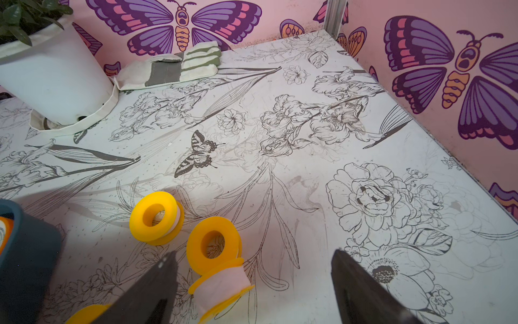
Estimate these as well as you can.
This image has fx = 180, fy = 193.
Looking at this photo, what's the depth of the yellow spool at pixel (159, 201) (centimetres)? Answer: 23.4 cm
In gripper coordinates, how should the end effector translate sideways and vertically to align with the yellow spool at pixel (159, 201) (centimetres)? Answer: left 12.4 cm; down 6.3 cm
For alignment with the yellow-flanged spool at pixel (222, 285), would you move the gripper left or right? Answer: left
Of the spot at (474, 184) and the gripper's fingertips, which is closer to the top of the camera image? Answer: the spot at (474, 184)
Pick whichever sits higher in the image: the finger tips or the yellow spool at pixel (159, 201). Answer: the yellow spool at pixel (159, 201)
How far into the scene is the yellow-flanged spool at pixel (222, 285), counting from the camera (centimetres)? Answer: 15.6 cm
